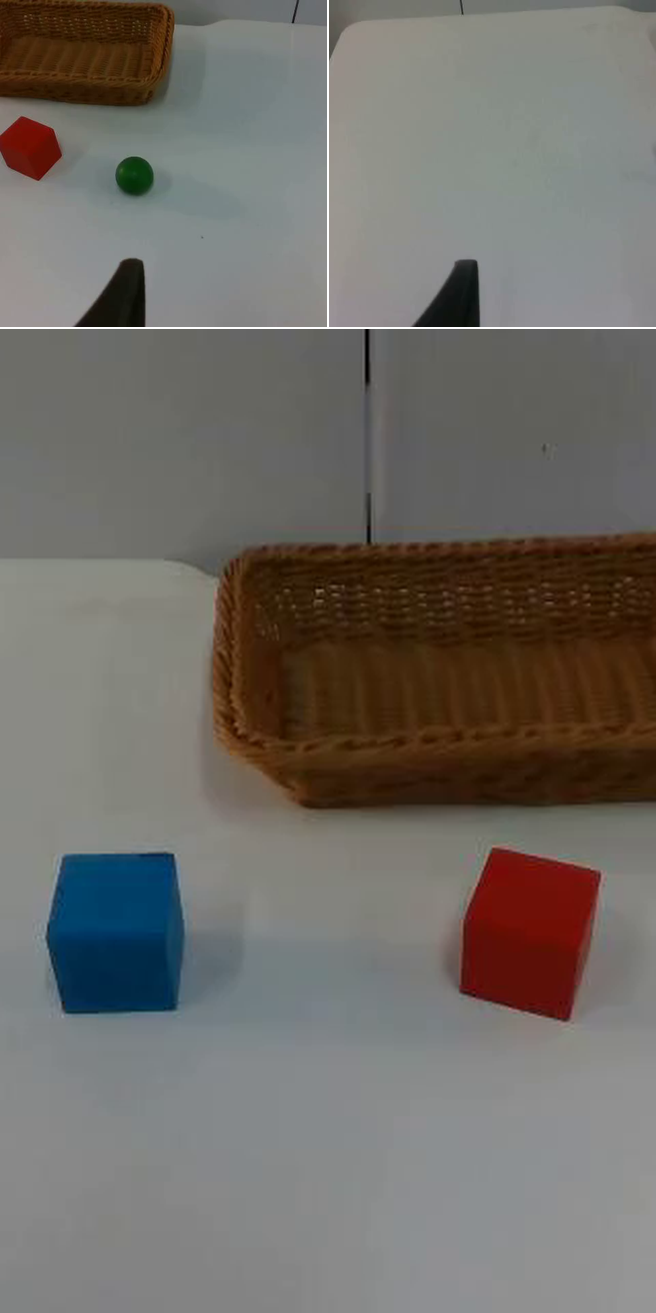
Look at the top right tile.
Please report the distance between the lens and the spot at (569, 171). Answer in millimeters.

It's about 492 mm away.

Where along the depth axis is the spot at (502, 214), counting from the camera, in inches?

It's about 17.9 in away.

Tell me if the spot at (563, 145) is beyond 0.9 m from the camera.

No.

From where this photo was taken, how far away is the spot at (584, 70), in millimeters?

Estimated at 621 mm.

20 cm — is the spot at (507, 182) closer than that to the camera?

No.

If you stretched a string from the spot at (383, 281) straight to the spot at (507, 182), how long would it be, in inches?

That's roughly 6.8 in.

